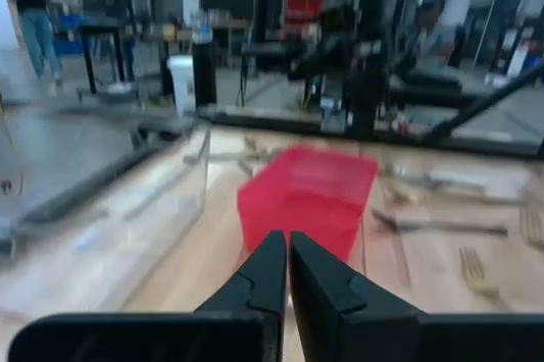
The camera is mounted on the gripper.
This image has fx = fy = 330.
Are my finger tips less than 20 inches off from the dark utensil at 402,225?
Yep

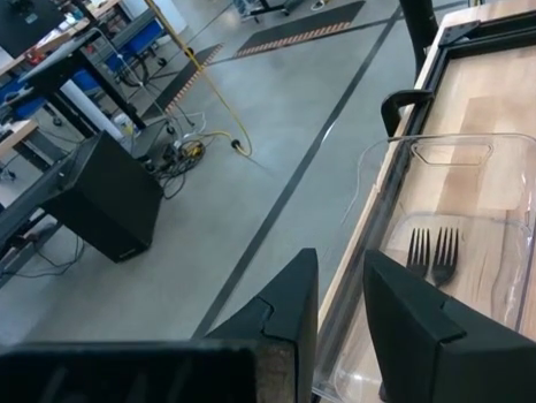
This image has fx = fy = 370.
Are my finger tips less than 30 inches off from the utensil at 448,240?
Yep

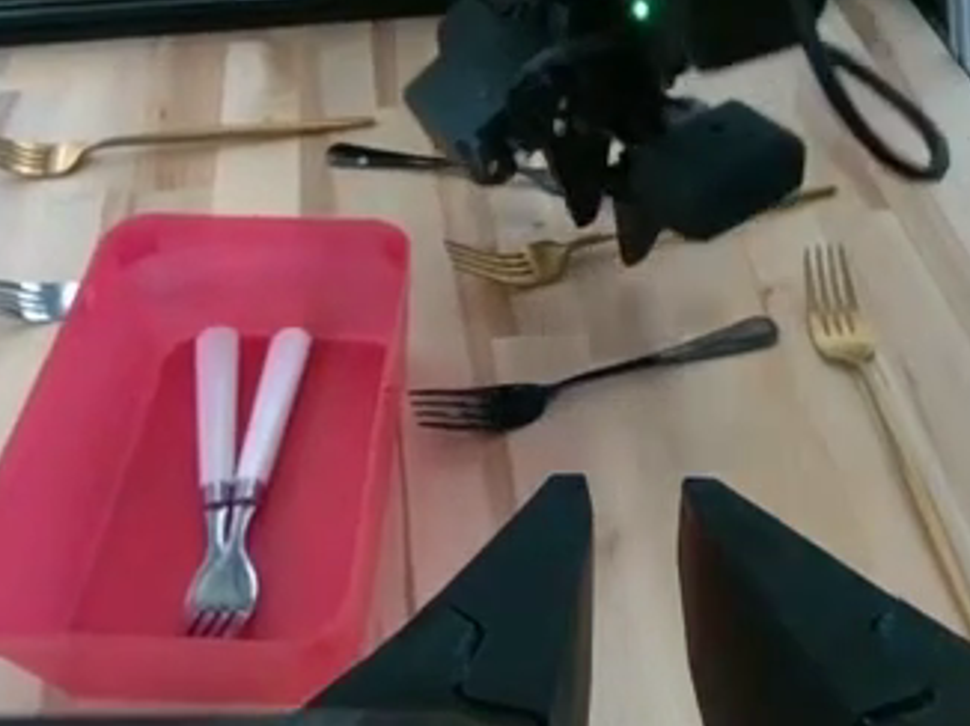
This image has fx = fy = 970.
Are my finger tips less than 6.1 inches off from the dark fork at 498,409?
Nope

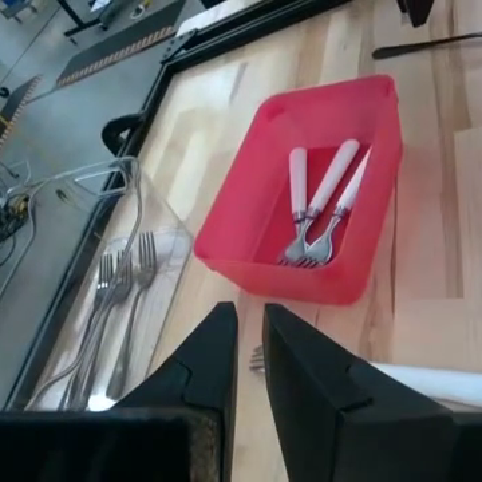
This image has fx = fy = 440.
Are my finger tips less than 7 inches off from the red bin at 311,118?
Nope

